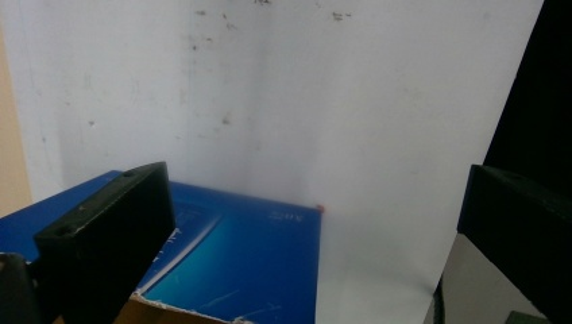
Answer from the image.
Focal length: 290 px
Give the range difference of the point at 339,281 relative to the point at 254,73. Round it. 6 cm
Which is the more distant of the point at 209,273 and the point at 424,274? the point at 424,274
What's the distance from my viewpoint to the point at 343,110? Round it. 28 cm
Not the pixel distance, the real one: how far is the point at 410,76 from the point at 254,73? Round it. 15 cm
